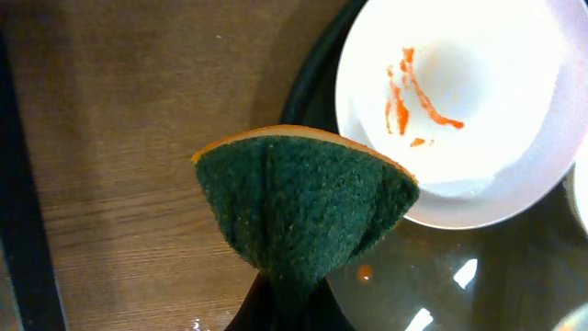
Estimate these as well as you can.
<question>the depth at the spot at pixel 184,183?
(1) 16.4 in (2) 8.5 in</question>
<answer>(2)</answer>
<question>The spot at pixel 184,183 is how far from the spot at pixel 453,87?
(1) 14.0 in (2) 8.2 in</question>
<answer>(2)</answer>
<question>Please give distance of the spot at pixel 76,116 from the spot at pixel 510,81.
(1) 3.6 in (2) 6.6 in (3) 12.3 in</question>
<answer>(3)</answer>
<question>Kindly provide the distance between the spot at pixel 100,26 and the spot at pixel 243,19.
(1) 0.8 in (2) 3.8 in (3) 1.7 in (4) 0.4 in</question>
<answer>(2)</answer>
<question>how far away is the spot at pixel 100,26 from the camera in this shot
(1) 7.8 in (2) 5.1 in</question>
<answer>(1)</answer>
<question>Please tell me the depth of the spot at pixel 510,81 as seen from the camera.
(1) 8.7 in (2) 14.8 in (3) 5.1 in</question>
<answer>(1)</answer>
